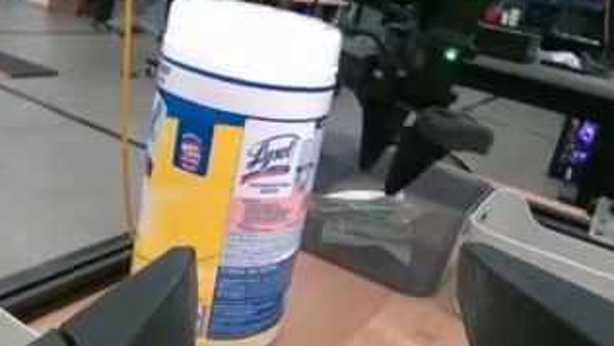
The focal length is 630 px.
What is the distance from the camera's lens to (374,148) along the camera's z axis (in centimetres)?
60.7

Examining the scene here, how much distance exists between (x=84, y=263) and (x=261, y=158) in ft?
0.61

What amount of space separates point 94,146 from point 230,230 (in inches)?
108.95

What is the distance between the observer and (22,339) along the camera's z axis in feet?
0.84

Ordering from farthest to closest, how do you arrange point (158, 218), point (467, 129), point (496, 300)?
point (467, 129), point (158, 218), point (496, 300)

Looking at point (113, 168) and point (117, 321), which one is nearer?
point (117, 321)

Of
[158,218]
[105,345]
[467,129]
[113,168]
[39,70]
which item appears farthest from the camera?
[39,70]

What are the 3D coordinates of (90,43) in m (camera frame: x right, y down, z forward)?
(-1.765, -1.052, 4.985)

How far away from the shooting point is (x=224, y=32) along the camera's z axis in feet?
1.09

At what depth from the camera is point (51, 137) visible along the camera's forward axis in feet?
9.63

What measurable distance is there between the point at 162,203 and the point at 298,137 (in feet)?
0.29

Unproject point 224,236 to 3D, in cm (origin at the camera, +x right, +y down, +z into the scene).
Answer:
(-4.8, 3.6, 36.4)

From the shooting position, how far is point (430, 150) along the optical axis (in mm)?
537

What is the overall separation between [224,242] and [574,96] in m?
0.92

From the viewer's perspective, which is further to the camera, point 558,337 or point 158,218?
point 158,218

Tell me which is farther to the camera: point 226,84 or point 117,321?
point 226,84

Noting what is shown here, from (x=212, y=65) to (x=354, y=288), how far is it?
26.3 cm

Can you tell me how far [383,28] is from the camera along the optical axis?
526 mm

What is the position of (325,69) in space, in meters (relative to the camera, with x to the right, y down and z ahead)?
(0.010, -0.060, 0.360)

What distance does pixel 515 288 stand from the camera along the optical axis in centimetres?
8.8

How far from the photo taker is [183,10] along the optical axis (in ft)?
1.13

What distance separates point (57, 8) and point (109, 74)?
1.66 m

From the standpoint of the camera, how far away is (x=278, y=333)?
44.1cm
